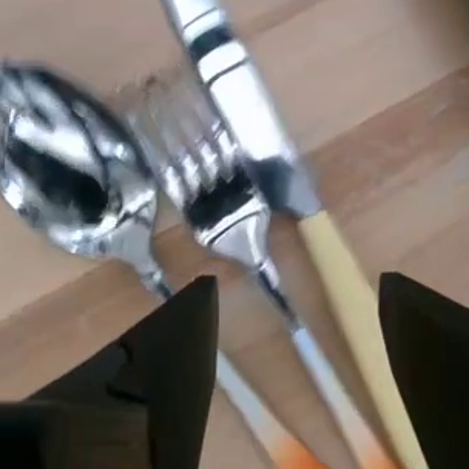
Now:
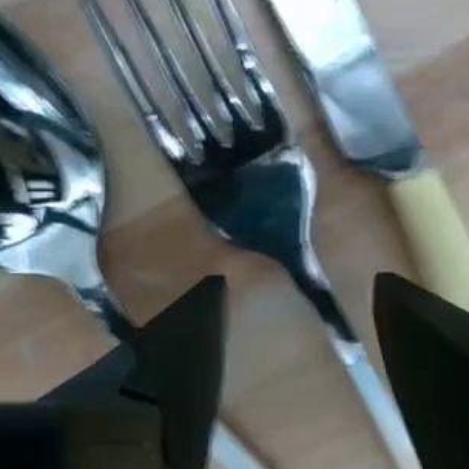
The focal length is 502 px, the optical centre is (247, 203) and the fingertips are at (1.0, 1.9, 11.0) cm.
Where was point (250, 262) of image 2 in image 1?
[228, 266]
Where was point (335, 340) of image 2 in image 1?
[287, 325]
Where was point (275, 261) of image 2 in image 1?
[243, 267]
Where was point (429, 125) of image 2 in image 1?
[346, 175]
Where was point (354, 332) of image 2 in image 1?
[298, 321]
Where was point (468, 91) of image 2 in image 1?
[370, 153]
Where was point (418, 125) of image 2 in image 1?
[322, 182]
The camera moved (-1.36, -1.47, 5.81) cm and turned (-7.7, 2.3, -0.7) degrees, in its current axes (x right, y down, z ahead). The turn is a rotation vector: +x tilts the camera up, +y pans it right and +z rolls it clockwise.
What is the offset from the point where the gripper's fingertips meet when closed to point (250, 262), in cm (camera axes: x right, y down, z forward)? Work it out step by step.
Match in image 1: (228, 266)
Lens distortion: small
With the camera's turn undone = (228, 266) rotated by (7.7, -2.3, 0.7) degrees = (208, 198)
Shift in y = 198 - 262 = -64 px
Pixels from centre = 198 - 203 = -5 px
Depth = (focal length * move down - pixels from centre * move ahead) / shift = (502 * (-1.47) - (-5) * 5.81) / (-64) = (-737.94 - (-29.05)) / (-64) = -708.89 / (-64) = 11.1 cm
Right of the camera = (x - centre x) * depth / focal length = (250 - 247) * 11.1 / 502 = 0.1 cm
Down from the camera = (y - centre y) * depth / focal length = (262 - 203) * 11.1 / 502 = 1.3 cm
From the fingertips = (right, down, depth) - fingertips = (0.1, 1.3, 11.1) - (1.0, 1.9, 11.0) = (-0.9, -0.6, 0.1) cm
Is that point where the fingertips would close? yes
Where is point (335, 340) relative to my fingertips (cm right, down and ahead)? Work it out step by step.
Match in image 1: (287, 325)
Lens distortion: small
With the camera's turn undone = (287, 325) rotated by (7.7, -2.3, 0.7) degrees = (265, 256)
Shift in y = 256 - 340 = -84 px
Pixels from centre = 256 - 203 = 53 px
Depth = (focal length * move down - pixels from centre * move ahead) / shift = (502 * (-1.47) - 53 * 5.81) / (-84) = (-737.94 - 307.93) / (-84) = -1045.87 / (-84) = 12.5 cm
Right of the camera = (x - centre x) * depth / focal length = (335 - 247) * 12.5 / 502 = 2.2 cm
Down from the camera = (y - centre y) * depth / focal length = (340 - 203) * 12.5 / 502 = 3.4 cm
From the fingertips = (right, down, depth) - fingertips = (2.2, 3.4, 12.5) - (1.0, 1.9, 11.0) = (1.2, 1.5, 1.5) cm
Is that point where the fingertips would close? no
